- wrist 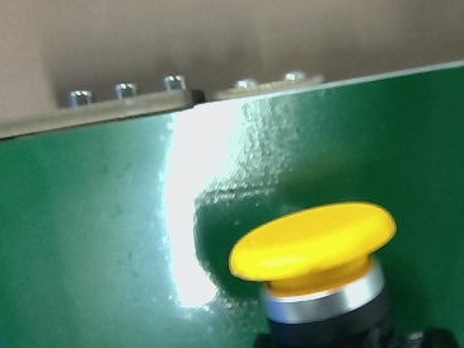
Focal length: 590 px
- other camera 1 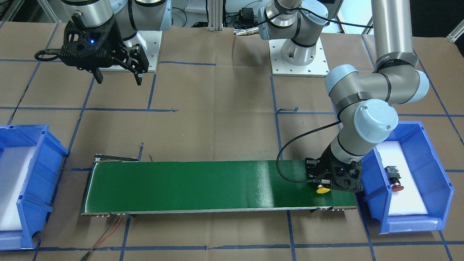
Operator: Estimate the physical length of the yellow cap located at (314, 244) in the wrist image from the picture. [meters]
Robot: Around 0.042 meters
